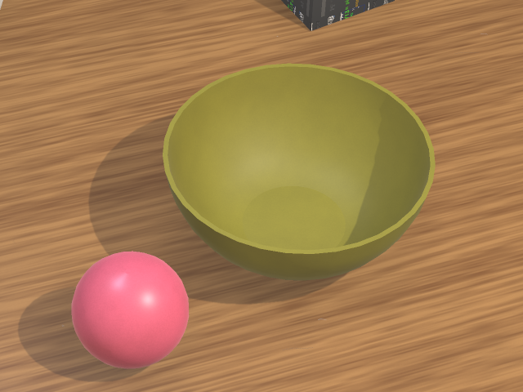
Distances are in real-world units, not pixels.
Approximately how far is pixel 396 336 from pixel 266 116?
17.5 centimetres

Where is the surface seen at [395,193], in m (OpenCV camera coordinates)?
(0.084, -0.001, 0.844)

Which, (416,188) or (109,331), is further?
(416,188)

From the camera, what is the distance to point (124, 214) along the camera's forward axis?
859 millimetres

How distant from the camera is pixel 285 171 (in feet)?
2.891

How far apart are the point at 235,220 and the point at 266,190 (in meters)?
0.035

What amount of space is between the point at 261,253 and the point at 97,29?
0.995ft

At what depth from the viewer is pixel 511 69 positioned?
0.971 m

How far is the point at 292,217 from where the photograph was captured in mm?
856

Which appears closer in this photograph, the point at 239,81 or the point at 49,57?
the point at 239,81

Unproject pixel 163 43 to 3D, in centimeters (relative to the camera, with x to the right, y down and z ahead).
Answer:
(-7.1, -11.2, 97.9)

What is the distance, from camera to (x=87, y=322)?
2.420 ft

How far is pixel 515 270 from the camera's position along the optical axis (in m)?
0.836

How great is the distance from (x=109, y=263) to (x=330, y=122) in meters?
0.203

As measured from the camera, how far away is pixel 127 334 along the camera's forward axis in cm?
73.1

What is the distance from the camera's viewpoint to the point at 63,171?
0.885m

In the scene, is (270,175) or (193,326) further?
(270,175)
